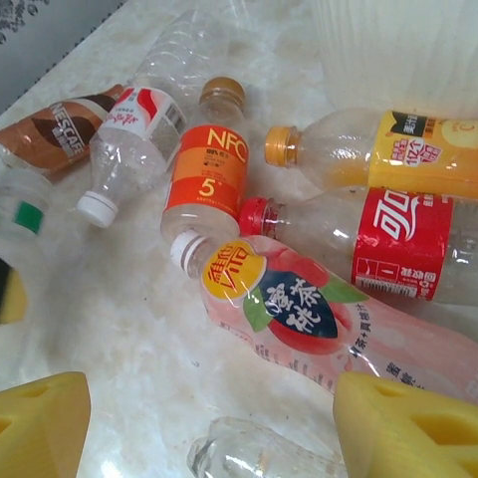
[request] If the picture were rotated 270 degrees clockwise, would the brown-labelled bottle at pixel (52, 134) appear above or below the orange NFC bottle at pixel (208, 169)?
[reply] below
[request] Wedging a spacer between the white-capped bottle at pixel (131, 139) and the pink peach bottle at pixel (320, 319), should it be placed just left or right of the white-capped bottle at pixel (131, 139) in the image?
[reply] right
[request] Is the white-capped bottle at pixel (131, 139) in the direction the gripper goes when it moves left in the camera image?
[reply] yes
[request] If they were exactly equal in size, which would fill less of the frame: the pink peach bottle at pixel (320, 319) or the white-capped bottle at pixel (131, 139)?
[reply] the white-capped bottle
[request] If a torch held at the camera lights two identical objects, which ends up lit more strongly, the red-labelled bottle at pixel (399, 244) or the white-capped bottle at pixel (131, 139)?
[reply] the red-labelled bottle
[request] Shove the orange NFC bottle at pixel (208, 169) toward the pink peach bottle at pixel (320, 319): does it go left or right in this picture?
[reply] right
